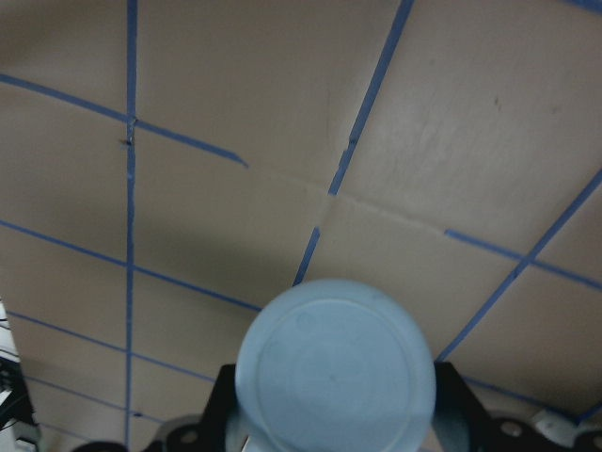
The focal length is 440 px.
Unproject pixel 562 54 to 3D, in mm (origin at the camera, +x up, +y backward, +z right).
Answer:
(145, -368, 219)

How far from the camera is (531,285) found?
20.93 inches

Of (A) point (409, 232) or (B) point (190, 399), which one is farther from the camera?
(B) point (190, 399)

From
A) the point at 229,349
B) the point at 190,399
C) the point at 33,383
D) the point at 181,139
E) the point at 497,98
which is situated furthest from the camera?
the point at 33,383

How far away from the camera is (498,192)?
0.461 m

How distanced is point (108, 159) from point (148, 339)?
1.207 feet

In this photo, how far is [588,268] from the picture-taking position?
0.501 metres

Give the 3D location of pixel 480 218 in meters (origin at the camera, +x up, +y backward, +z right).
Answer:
(0.008, -0.485, 0.196)

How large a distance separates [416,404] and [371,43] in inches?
13.40

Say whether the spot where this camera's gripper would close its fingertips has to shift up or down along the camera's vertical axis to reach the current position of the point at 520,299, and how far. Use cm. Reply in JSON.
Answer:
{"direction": "down", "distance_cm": 3.5}

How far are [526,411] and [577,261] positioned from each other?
32.5 cm

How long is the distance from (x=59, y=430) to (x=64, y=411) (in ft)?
0.443

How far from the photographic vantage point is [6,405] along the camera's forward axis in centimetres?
106.1

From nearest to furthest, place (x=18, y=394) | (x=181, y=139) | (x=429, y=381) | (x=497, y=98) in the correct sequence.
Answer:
(x=429, y=381) < (x=497, y=98) < (x=181, y=139) < (x=18, y=394)

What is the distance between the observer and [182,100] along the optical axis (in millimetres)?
460

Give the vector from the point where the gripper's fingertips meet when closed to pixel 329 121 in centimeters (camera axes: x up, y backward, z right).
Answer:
(16.4, -28.5, 1.5)

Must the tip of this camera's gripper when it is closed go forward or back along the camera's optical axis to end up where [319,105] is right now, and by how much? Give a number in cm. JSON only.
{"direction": "forward", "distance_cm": 27.7}

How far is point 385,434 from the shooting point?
0.127m

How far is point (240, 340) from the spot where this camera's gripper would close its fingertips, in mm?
583

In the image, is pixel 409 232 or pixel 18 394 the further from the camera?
pixel 18 394

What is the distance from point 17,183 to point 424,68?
0.532 metres

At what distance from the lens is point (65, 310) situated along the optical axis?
752 millimetres

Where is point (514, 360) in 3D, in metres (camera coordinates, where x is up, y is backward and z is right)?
(-0.191, -0.621, 0.301)

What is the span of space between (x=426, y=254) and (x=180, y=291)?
36.8 cm

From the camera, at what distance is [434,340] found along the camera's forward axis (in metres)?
0.627

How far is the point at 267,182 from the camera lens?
19.93 inches
